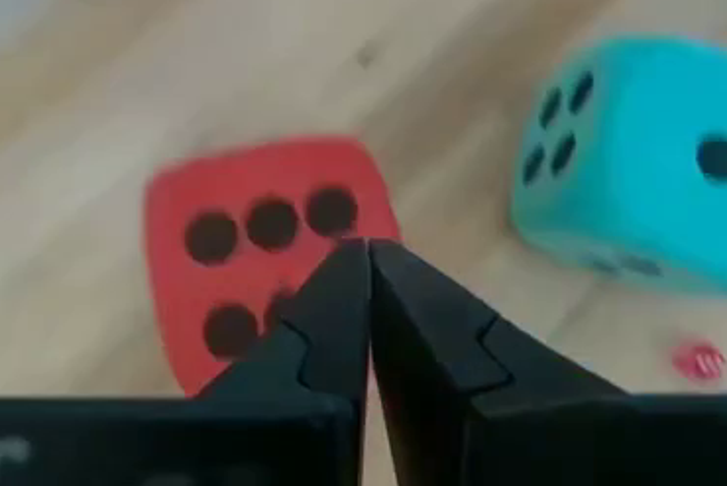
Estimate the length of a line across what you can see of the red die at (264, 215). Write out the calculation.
Physical size ≈ 8.1 cm
Endpoints: (153, 302), (359, 143)
Size in the image = √((359 − 153)² + (302 − 143)²) = 260 px
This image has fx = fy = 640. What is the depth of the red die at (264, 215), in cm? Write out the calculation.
Depth = focal length × physical size / size in the image = 640 × 8.1 / 260 = 19.9 cm
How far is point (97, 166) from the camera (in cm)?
27.0
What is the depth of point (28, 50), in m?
0.274
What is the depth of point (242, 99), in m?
0.281
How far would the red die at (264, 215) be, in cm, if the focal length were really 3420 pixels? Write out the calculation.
Depth = focal length × physical size / size in the image = 3420 × 8.1 / 260 = 106.5 cm
